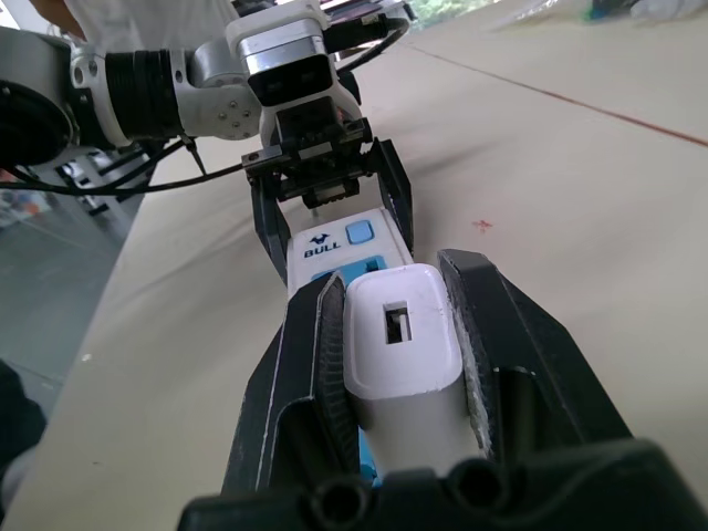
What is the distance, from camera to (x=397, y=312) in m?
0.089

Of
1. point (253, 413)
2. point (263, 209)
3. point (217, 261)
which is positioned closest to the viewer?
point (253, 413)

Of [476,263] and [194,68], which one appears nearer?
[476,263]

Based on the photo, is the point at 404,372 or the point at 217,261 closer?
the point at 404,372

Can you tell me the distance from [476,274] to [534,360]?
0.88 inches

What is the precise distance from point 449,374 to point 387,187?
0.177 meters

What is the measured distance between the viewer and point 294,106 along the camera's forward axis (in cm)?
23.4

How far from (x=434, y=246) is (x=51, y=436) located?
8.97 inches

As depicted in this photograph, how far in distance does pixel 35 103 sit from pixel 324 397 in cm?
28.2

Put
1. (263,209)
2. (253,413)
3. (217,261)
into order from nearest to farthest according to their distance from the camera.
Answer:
(253,413) → (263,209) → (217,261)

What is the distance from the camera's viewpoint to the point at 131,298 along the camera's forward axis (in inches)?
12.50

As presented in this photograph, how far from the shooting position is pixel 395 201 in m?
0.235

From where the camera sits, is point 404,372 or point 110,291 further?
point 110,291

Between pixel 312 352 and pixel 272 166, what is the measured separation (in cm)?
18.7

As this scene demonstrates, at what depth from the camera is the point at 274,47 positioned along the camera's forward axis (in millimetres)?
192

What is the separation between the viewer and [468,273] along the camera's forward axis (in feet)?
0.269

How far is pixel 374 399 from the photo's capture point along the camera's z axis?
0.074m

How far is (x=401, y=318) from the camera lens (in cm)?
8.6

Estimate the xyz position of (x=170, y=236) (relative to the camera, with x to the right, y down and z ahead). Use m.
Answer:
(-0.156, -0.026, 0.382)

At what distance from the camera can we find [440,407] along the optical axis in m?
0.076

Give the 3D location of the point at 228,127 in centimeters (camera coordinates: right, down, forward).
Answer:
(-8.4, -9.6, 30.5)

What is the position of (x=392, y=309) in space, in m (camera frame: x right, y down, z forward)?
(0.009, 0.009, 0.089)
